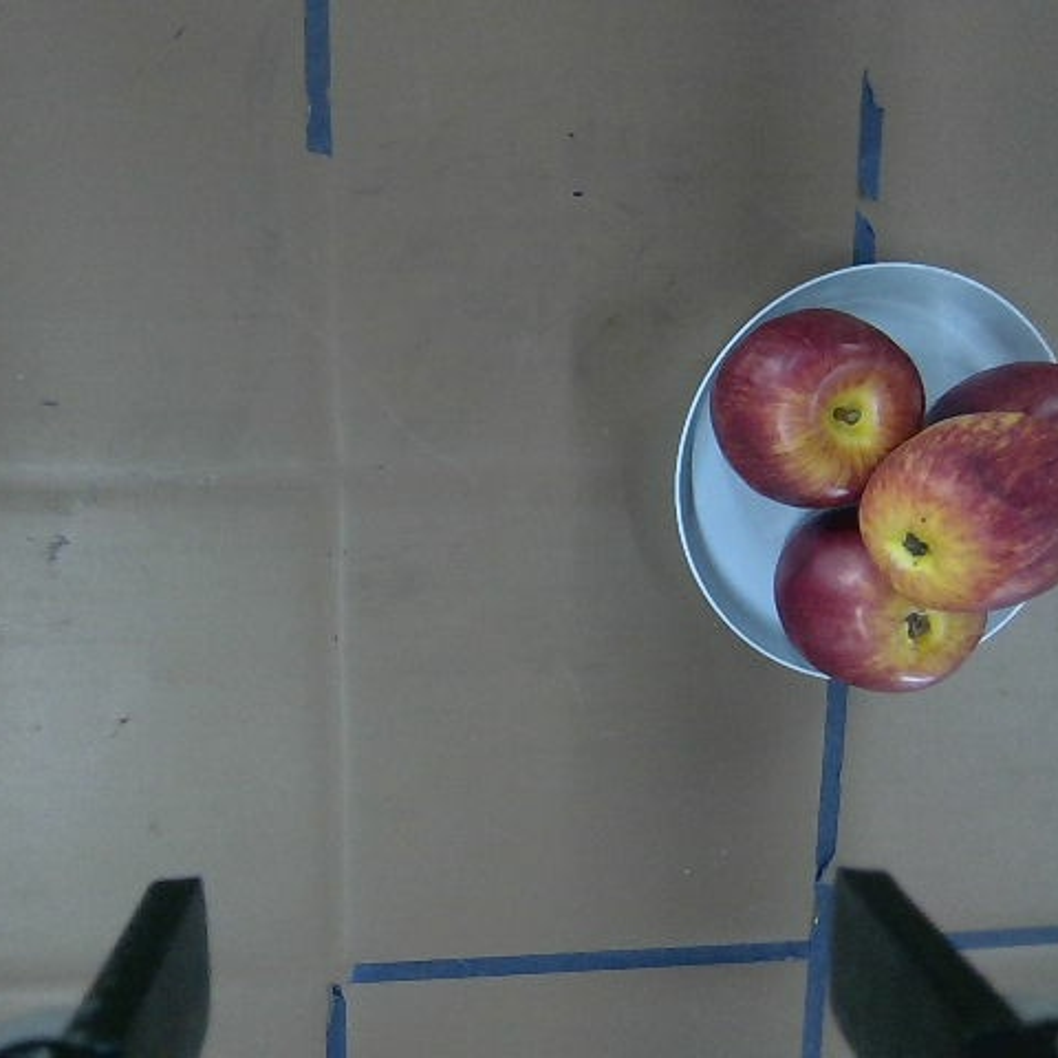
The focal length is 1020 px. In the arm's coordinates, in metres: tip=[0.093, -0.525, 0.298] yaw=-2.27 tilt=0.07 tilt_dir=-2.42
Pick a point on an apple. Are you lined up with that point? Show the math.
Apple: pixel (984, 508)
Going straight down, the gripper lands at: (417, 592)
Gap right in the picture ~ 0.189 m
Gap up in the picture ~ 0.043 m
Picture right, in the arm's axes = (cos(yaw), sin(yaw)) = (cos(-2.27), sin(-2.27)) = (-0.644, -0.765)
Picture up, in the arm's axes = (-sin(yaw), cos(yaw)) = (0.765, -0.644)
Move = gap right * picture right + gap up * picture up = 0.189 * (-0.644, -0.765) + 0.043 * (0.765, -0.644) = (-0.089, -0.172) m
Target = tip + move = (0.093, -0.525) + (-0.089, -0.172) = (0.004, -0.697) m
Length of the move = sqrt((-0.089)**2 + (-0.172)**2) = 0.194 m
Lined up (within 0.02 m)? 0.194 >= 0.02, so no
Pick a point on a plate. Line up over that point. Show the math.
Plate: pixel (957, 329)
Going straight down, the gripper lands at: (417, 592)
Gap right in the picture ~ 0.241 m
Gap up in the picture ~ 0.111 m
Picture right, in the arm's axes = (cos(yaw), sin(yaw)) = (cos(-2.27), sin(-2.27)) = (-0.644, -0.765)
Picture up, in the arm's axes = (-sin(yaw), cos(yaw)) = (0.765, -0.644)
Move = gap right * picture right + gap up * picture up = 0.241 * (-0.644, -0.765) + 0.111 * (0.765, -0.644) = (-0.070, -0.256) m
Target = tip + move = (0.093, -0.525) + (-0.070, -0.256) = (0.023, -0.781) m
Length of the move = sqrt((-0.070)**2 + (-0.256)**2) = 0.265 m
Already lined up (within 0.02 m)? 0.265 >= 0.02, so no
